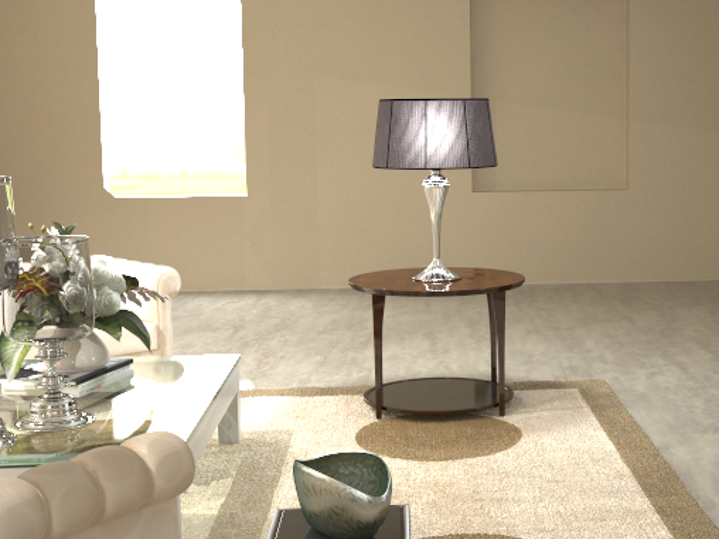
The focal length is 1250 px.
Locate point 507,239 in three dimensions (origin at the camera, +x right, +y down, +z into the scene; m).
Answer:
(0.96, -0.19, 8.11)

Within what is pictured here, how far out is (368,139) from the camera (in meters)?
8.06

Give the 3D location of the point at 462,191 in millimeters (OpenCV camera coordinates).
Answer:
(665, -504, 8082)

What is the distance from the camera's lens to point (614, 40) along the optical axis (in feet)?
26.5

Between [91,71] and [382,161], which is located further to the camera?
[91,71]

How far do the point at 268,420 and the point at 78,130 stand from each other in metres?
3.97

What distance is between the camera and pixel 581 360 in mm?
5676

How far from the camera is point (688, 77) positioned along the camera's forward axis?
7944 millimetres

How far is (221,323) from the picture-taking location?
696 cm

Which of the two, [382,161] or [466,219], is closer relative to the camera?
[382,161]

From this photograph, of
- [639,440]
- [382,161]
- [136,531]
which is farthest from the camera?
[382,161]

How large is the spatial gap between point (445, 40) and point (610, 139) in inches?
50.4

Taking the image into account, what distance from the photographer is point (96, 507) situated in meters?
2.24

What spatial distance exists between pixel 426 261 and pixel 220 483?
434cm

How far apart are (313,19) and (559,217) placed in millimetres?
2021

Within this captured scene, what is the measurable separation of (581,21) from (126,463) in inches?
250

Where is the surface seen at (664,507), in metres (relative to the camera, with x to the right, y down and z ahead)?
(0.87, 0.68, 3.54)

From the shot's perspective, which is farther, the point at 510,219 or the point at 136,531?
the point at 510,219

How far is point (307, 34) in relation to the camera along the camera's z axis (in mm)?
7981

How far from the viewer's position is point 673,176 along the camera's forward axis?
316 inches

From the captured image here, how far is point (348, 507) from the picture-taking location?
2.83 m

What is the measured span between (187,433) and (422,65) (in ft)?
9.75

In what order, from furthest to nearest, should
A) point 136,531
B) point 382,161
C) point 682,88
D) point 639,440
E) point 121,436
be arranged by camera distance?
point 682,88, point 121,436, point 382,161, point 639,440, point 136,531
